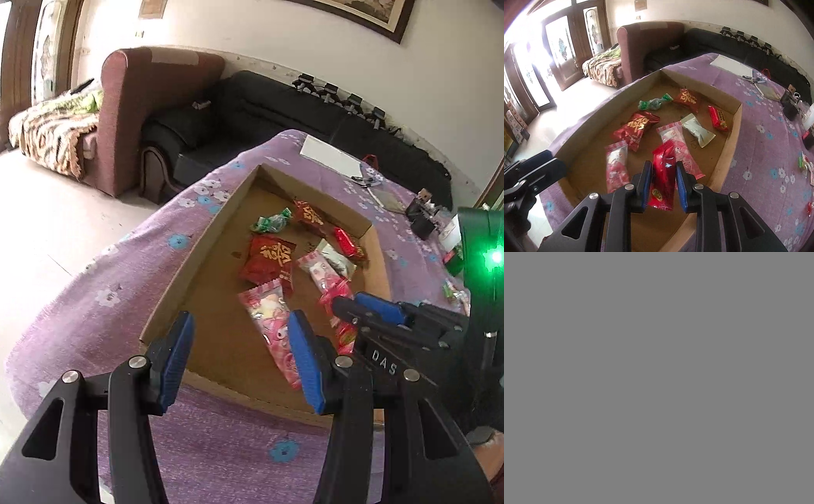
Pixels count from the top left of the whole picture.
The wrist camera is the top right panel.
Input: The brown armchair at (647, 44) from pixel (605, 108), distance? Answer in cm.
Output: I'd say 125.8 centimeters.
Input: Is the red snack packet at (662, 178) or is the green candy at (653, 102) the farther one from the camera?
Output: It's the green candy.
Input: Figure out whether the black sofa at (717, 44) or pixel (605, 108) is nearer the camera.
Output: Pixel (605, 108) is closer to the camera.
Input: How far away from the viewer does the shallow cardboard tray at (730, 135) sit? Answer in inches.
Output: It's roughly 7.0 inches from the lens.
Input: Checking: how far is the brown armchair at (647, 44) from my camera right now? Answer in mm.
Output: Approximately 1039 millimeters.
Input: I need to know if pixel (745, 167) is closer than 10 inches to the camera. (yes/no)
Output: yes
